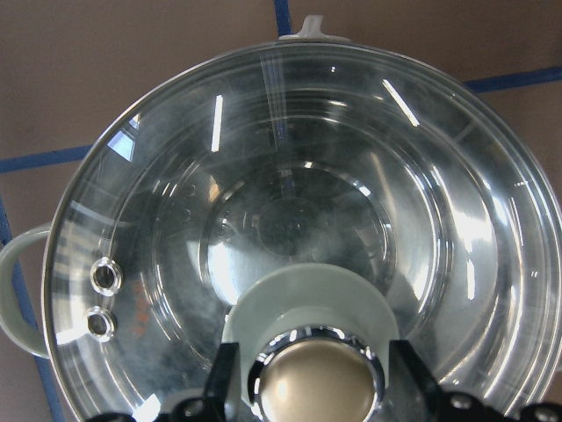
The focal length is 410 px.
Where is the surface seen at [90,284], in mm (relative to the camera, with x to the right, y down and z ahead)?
(-95, 37, 195)

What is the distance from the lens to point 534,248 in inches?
7.31

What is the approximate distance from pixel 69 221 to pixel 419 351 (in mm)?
204

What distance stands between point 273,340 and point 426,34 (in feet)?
0.83

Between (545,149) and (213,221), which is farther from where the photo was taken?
(545,149)

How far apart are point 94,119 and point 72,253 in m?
0.15

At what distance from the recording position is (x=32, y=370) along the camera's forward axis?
1.111 feet

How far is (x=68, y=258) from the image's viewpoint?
7.22 inches

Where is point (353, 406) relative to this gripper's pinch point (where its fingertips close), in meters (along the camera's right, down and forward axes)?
(0.011, 0.004, -0.029)

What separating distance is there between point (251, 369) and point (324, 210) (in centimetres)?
15.0

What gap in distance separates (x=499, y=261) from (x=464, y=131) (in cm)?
6.9

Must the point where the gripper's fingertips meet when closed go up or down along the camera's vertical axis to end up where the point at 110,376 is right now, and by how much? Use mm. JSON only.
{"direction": "down", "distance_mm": 24}

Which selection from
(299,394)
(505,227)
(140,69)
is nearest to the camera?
(299,394)

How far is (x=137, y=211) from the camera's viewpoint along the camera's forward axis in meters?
0.21

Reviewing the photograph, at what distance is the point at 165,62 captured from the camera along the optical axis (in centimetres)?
29.4

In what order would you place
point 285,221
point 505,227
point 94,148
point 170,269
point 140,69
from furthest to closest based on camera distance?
point 140,69 → point 285,221 → point 170,269 → point 505,227 → point 94,148

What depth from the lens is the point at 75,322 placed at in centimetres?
19.1

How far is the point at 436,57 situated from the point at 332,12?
8.2 cm

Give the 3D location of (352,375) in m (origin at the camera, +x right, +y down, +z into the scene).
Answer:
(0.021, 0.053, 0.130)

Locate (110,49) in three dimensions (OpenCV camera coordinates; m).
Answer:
(-0.127, -0.114, 0.292)

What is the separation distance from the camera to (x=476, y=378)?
20.9 centimetres

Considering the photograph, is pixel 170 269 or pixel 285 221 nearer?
pixel 170 269

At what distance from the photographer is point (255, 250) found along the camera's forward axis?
27.7cm

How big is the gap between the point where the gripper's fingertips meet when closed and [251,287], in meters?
0.04

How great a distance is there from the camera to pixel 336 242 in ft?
0.90

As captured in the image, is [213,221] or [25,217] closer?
[213,221]

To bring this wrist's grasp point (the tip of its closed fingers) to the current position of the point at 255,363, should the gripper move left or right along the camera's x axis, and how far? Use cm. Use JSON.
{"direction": "left", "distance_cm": 2.1}
